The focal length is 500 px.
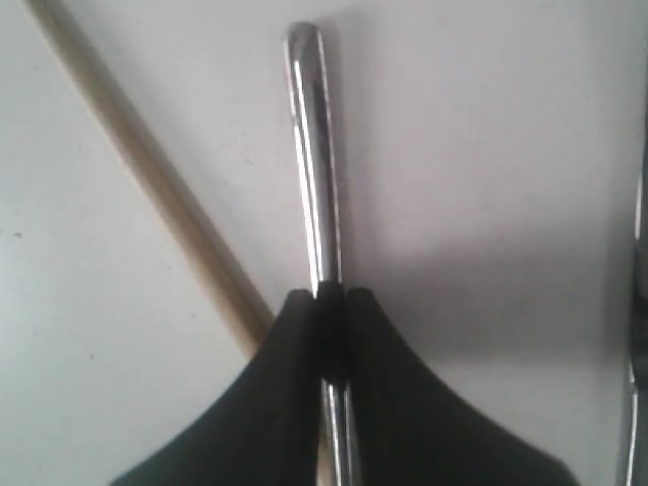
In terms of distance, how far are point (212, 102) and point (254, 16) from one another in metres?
0.02

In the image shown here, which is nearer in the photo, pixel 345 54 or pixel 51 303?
pixel 345 54

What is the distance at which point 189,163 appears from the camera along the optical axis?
0.13 m

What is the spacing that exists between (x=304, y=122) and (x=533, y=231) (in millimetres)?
58

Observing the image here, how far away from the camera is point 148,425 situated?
0.475 ft

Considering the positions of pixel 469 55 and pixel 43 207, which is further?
pixel 43 207

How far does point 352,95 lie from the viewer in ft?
0.38

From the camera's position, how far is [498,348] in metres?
0.12

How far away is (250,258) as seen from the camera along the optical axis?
12.9cm

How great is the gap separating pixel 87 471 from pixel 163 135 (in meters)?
0.10

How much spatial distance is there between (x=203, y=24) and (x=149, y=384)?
9.7cm

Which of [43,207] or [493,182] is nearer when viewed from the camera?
[493,182]

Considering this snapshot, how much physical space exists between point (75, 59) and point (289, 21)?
60mm

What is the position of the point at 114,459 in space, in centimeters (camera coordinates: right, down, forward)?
(-6.1, 6.3, 15.0)

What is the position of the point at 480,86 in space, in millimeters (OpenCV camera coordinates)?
(34, -34, 109)

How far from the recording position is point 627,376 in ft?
0.38

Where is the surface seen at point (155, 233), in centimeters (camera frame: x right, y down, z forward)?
(-4.5, -0.2, 13.5)

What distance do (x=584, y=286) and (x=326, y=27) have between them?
0.08 meters

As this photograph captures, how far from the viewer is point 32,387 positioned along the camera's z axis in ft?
0.51

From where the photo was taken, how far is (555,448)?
122mm

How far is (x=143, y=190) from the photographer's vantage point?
5.22 inches
